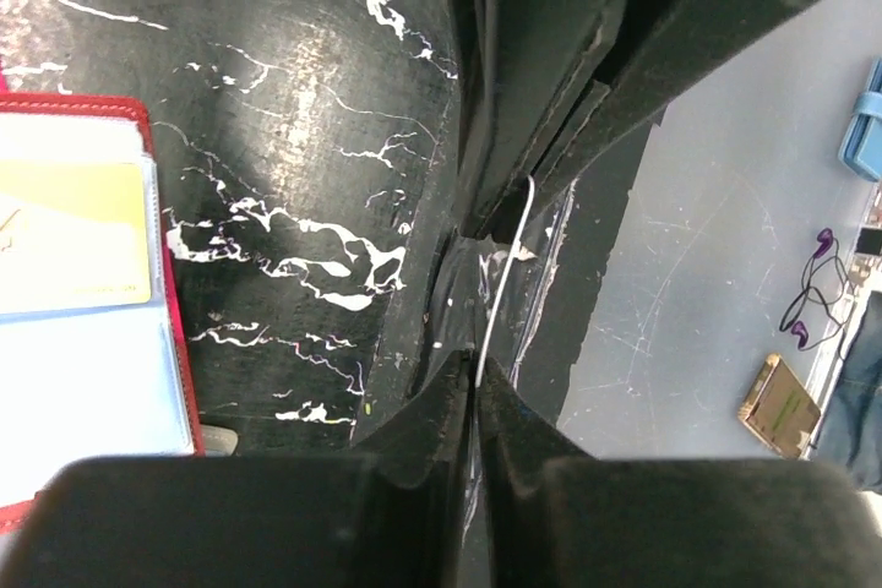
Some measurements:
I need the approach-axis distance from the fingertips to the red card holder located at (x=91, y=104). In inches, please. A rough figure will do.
4 in from the fingertips.
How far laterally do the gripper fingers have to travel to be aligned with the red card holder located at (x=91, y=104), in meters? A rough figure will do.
About 0.14 m to the left, I think.
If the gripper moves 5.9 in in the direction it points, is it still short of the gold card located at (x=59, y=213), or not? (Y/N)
N.
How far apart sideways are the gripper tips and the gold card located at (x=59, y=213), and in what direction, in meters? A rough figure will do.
It comes to 0.15 m to the left.
